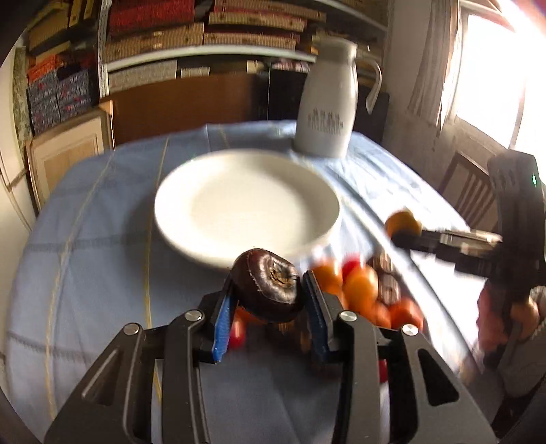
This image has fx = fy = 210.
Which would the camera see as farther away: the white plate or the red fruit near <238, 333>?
The white plate.
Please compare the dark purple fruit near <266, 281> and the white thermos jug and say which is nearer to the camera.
The dark purple fruit.
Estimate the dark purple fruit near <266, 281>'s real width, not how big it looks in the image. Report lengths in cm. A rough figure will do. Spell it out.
Four centimetres.
